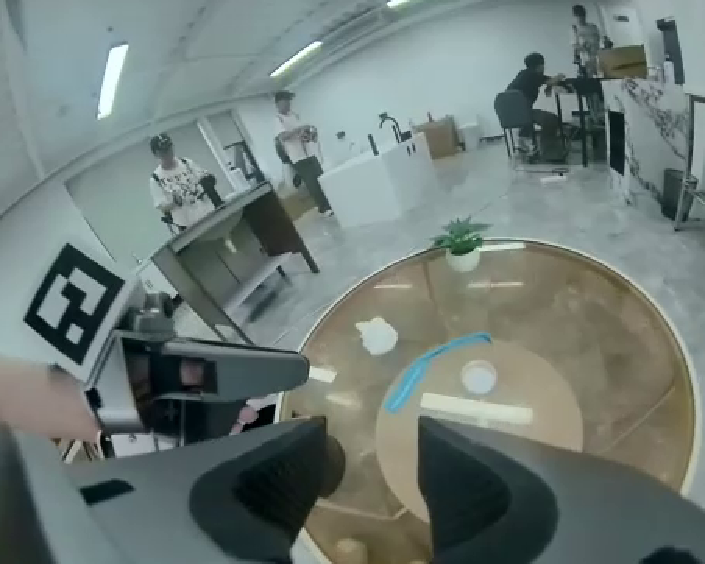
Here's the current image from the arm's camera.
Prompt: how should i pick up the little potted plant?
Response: grip the pot gently, not the leaves

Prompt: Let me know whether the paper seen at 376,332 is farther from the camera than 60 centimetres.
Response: Nope

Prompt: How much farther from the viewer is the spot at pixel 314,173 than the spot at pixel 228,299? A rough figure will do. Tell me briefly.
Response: By about 141 centimetres.

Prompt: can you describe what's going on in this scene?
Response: a gripper is reaching over a round brown table with a few small items on it, and another gripper-like device is off to the left. behind it is a bright room with white walls and a grey floor, where several people are standing or sitting around tables and counters.

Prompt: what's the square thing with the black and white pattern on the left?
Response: a fiducial marker tag

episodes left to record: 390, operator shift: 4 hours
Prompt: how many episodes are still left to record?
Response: 390 episodes

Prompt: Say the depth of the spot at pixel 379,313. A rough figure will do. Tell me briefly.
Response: 47 centimetres or so.

